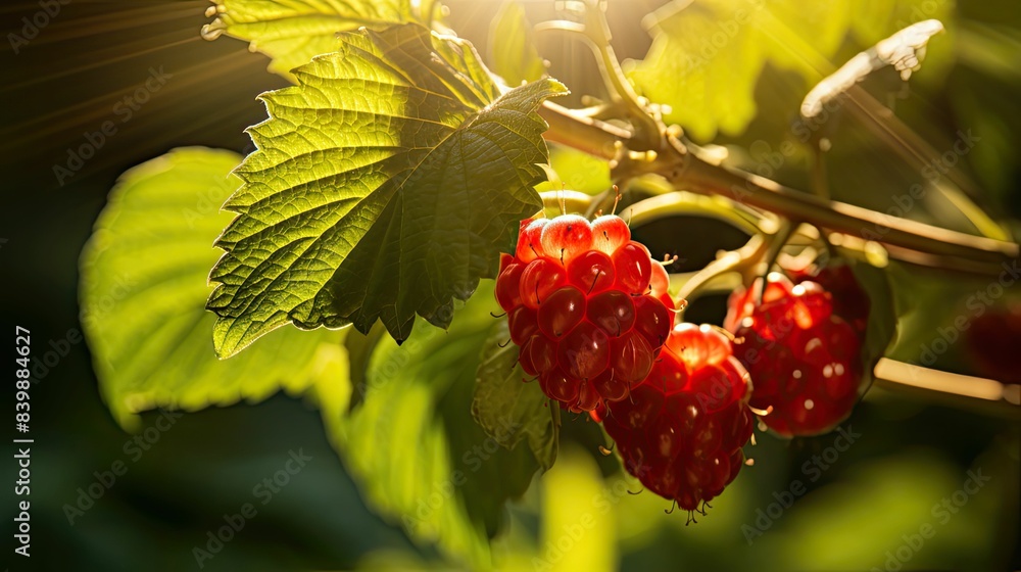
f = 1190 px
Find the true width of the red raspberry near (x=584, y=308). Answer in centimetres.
1.8 centimeters.
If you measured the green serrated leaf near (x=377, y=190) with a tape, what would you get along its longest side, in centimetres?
4.5 centimeters.
